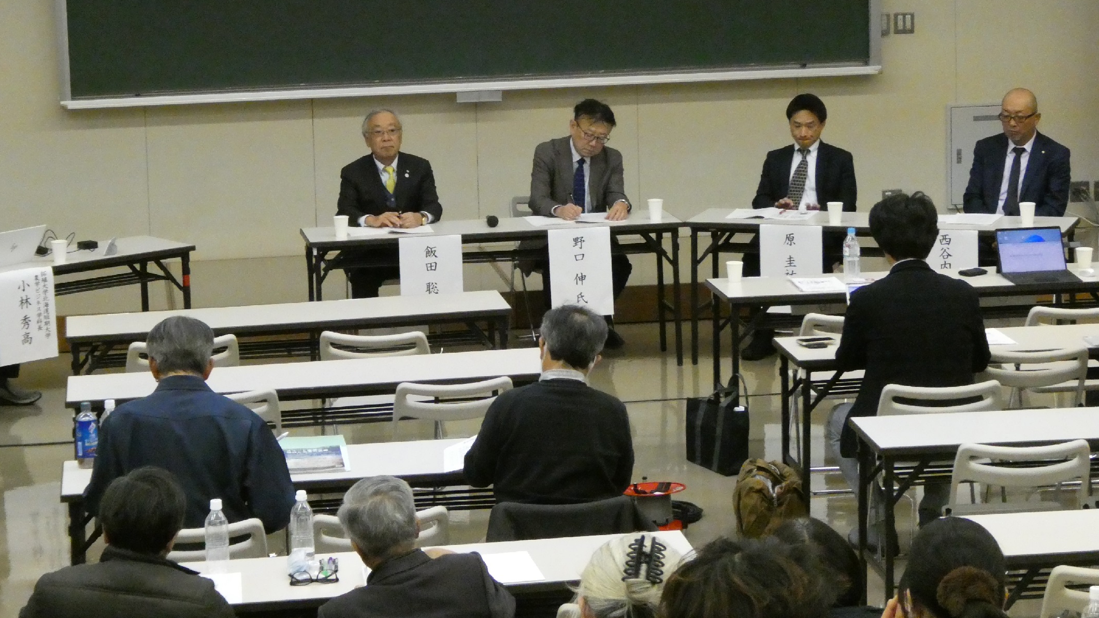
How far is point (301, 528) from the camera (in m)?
8.210
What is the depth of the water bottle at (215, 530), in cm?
822.5
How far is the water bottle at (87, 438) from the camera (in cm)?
949.4
